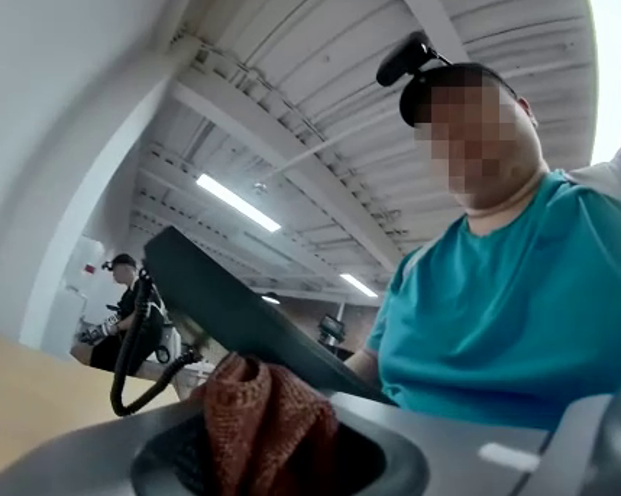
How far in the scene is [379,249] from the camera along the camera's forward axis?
3.13m

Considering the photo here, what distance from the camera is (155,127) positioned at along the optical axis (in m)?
2.13

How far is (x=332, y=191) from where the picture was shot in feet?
8.00

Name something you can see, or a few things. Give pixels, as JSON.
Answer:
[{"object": "cloth", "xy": [262, 431]}]

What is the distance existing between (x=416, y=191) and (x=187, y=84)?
7.878 feet

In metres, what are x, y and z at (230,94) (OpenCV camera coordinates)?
(-0.606, -1.324, 1.611)

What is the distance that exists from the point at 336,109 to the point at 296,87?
372 mm

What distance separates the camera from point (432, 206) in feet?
8.30

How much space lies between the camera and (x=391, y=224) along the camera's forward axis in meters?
3.08

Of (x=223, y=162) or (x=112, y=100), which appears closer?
(x=112, y=100)

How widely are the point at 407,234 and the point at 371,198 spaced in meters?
0.91

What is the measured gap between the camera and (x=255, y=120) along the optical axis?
5.796ft

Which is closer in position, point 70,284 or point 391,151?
point 70,284

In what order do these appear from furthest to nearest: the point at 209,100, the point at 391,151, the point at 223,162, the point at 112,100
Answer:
the point at 223,162
the point at 391,151
the point at 209,100
the point at 112,100

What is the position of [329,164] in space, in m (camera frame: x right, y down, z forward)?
(0.217, -0.906, 2.368)

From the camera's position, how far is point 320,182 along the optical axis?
231.6cm

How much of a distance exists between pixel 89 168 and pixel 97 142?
0.508 feet

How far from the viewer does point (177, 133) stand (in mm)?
2218
